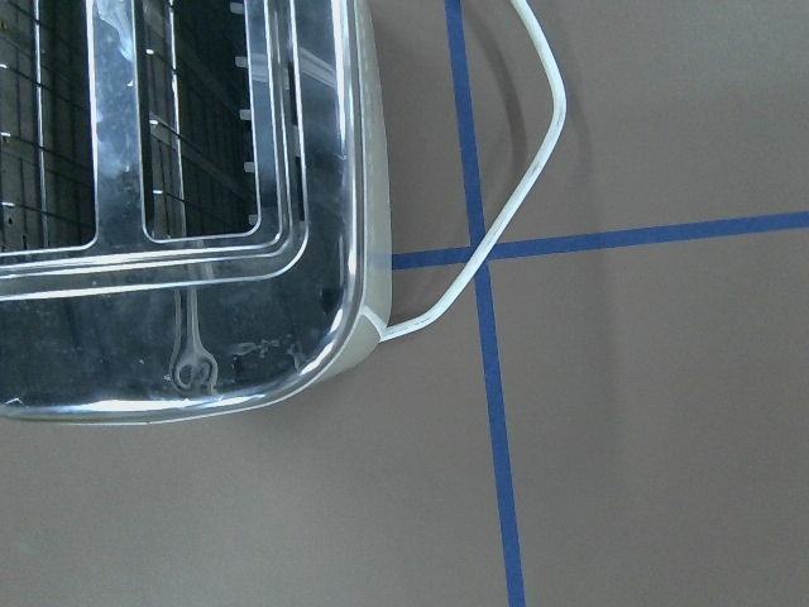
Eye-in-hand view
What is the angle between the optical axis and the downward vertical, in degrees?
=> About 3 deg
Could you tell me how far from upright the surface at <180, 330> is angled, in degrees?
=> About 88 deg
